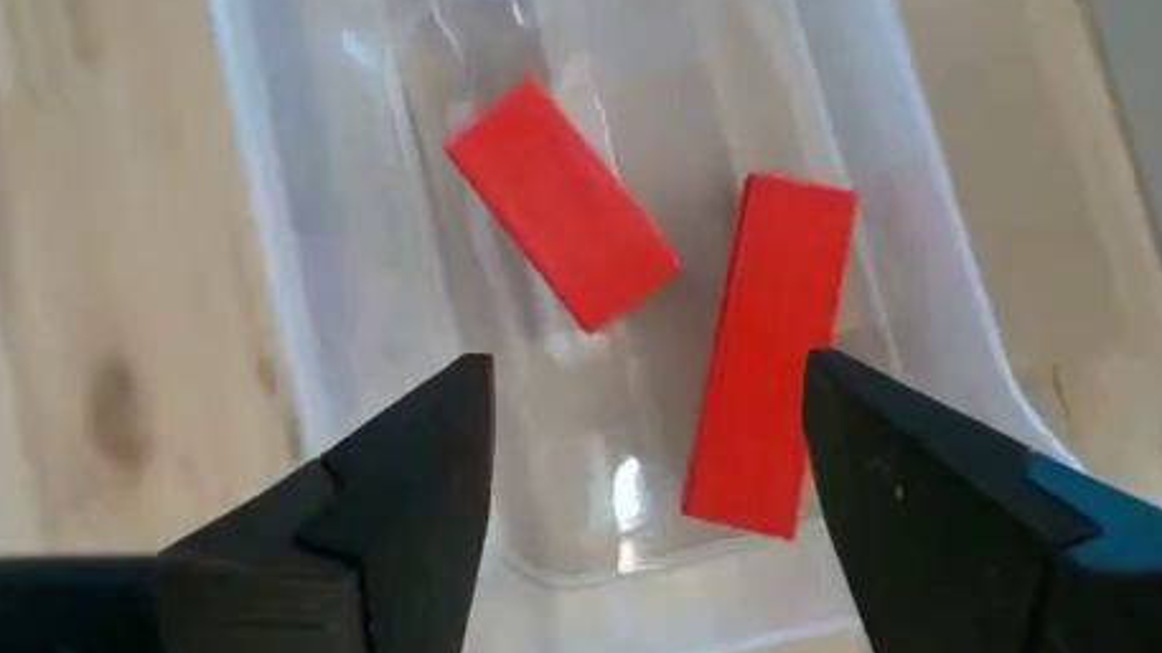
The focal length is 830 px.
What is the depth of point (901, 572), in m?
0.080
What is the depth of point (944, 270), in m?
0.225
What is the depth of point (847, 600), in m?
0.219
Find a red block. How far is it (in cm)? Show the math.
Location: (799, 217)
Opposite edges: (737, 526), (804, 184)
Apparent size = √((804 - 737)² + (526 - 184)²) = 349 px
True size ≈ 8.8 cm
Distance from the camera = focal length · true size / apparent size = 830 · 8.8 / 349 = 20.9 cm
